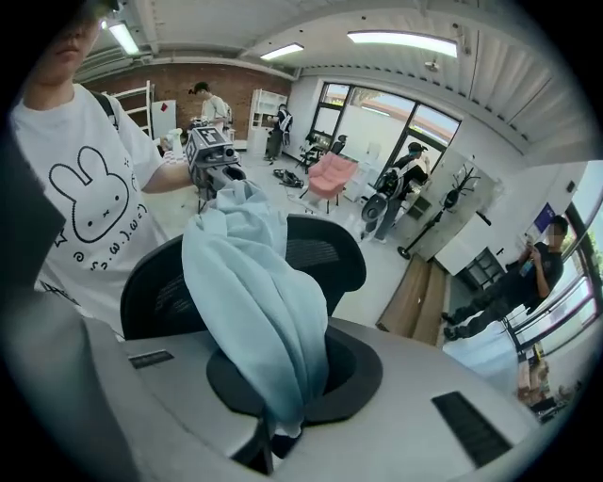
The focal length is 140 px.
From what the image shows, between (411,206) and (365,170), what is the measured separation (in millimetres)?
1190

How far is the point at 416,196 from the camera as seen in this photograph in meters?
1.997

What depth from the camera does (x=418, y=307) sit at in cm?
139.6

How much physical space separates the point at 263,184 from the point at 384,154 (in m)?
2.780

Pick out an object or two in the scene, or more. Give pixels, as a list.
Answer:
- cloth (250, 272)
- backrest (325, 249)

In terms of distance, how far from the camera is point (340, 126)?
3117 mm

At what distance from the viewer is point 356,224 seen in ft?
8.248

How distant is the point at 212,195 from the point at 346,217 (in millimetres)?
2546

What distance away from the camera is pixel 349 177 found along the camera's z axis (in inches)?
90.03

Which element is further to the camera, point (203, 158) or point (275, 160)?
point (275, 160)

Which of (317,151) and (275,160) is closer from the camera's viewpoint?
(317,151)

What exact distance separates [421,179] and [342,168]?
4.289 feet

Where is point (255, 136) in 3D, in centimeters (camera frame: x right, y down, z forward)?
(-136.3, -313.1, 366.9)

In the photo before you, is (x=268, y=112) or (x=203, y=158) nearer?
(x=203, y=158)

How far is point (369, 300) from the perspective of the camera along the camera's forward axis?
1.478 meters

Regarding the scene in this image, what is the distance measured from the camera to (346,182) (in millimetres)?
2303

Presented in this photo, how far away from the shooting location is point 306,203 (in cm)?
261.9

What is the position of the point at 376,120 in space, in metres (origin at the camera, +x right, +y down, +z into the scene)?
(1.714, -2.720, 2.429)
